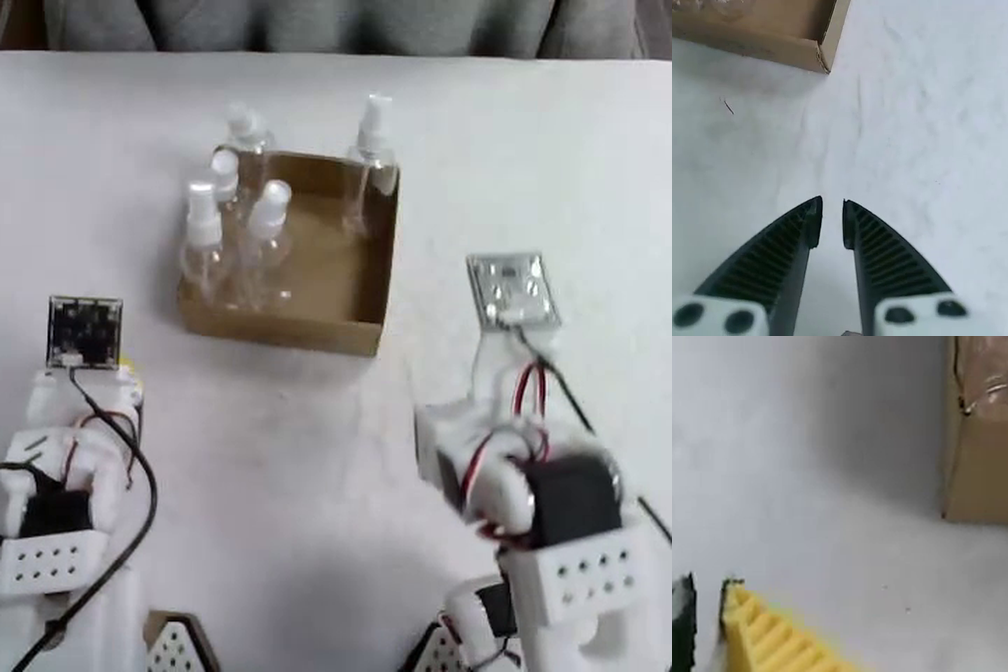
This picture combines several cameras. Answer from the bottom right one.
Looking at this photo, what's the depth of the surface at column 677, row 604? Measure in cm. Roughly is fine. Tell me briefly. About 12 centimeters.
Find which of the surface at column 813, row 576 and the surface at column 887, row 390 lies farther from the camera. Tell me briefly. The surface at column 887, row 390, I'd say.
Where along the depth axis is the surface at column 754, row 506, counting from the camera? Measure in cm. Roughly is fine. Tell me briefly. Estimated at 20 centimeters.
Tell me which of the surface at column 703, row 666 and the surface at column 741, row 339 is more distant from the lens. Answer in a sentence. The surface at column 741, row 339 is farther.
Would the surface at column 861, row 390 be more than 30 centimeters from the camera in this shot? Answer yes or no. No.
